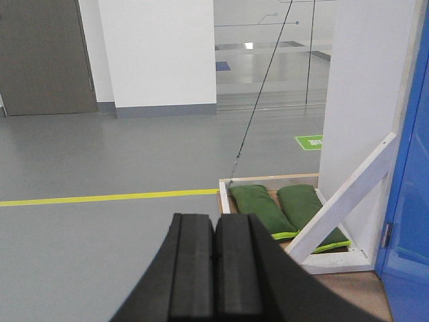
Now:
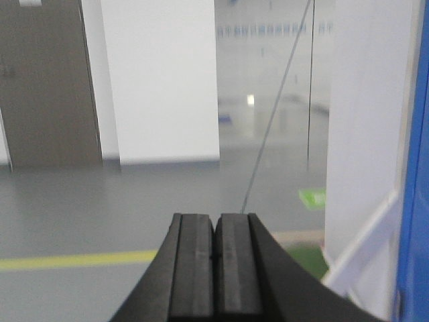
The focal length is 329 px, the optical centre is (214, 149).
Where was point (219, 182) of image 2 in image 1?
[216, 127]
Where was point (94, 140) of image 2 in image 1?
[88, 85]
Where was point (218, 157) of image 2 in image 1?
[215, 103]
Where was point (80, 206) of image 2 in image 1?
[78, 150]
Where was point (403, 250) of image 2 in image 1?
[394, 189]
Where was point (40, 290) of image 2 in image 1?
[44, 228]
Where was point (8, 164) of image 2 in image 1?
[2, 109]
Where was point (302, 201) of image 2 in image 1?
[298, 146]
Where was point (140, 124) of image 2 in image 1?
[135, 68]
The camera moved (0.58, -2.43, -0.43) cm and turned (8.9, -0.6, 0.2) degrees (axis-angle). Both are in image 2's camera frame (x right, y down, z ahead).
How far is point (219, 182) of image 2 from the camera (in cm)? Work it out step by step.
Match in image 1: (216, 127)
Lens distortion: small
With the camera's turn undone = (216, 127) rotated by (-8.9, 0.6, -0.2) degrees = (219, 178)
Shift in y = 178 - 182 = -4 px, too small to triangulate
Depth by eye ≈ 281.9 cm
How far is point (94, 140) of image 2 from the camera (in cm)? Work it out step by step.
Match in image 1: (88, 85)
Lens distortion: small
With the camera's turn undone = (88, 85) rotated by (-8.9, 0.6, -0.2) degrees = (94, 137)
Shift in y = 137 - 140 = -3 px, too small to triangulate
Depth by eye ≈ 331.1 cm
